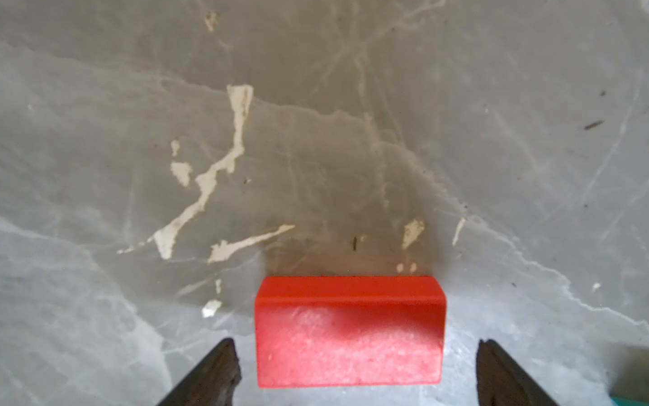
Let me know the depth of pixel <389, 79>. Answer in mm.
around 92 mm
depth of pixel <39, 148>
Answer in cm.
around 10.1 cm
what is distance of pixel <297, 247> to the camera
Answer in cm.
around 10.6 cm
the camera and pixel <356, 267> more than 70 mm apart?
yep
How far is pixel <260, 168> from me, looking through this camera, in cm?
around 10.0 cm
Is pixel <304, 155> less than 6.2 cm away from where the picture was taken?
nope
